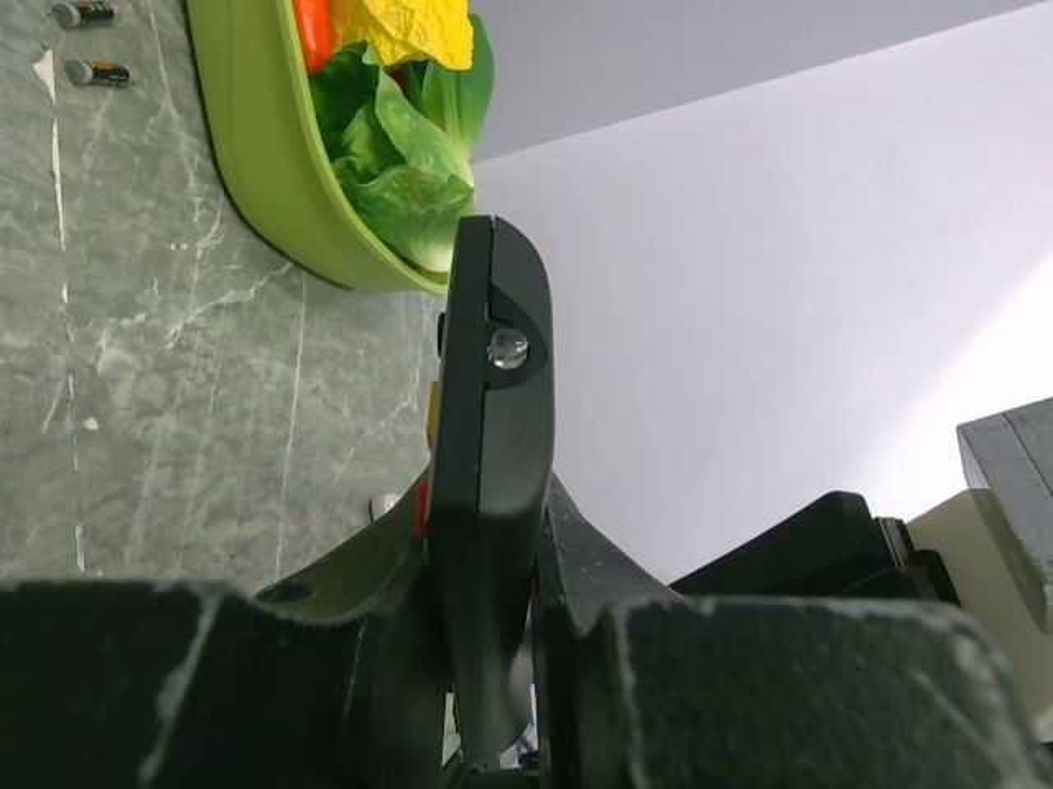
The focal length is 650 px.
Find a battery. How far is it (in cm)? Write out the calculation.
Pixel: (86, 73)
Opposite edges: (66, 73), (130, 73)
Span in pixels = 130 − 66 = 64 px
Physical span ≈ 3.1 cm
Depth = focal length × physical span / span in pixels = 650 × 3.1 / 64 = 31.5 cm
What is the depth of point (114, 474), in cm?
27.3
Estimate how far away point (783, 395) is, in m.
0.813
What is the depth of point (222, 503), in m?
0.337
